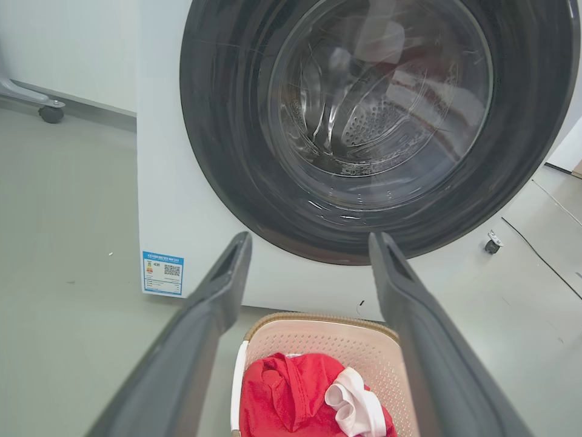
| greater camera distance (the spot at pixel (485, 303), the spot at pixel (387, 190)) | the spot at pixel (485, 303) |
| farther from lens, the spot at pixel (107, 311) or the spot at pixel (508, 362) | the spot at pixel (508, 362) |
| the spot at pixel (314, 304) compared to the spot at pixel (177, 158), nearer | the spot at pixel (177, 158) |
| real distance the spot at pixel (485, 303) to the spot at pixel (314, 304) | 64.5 centimetres |
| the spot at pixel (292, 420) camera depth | 42.0 centimetres |
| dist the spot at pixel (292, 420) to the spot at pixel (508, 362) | 64.2 centimetres |
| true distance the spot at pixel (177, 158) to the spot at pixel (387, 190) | 30.9 centimetres |
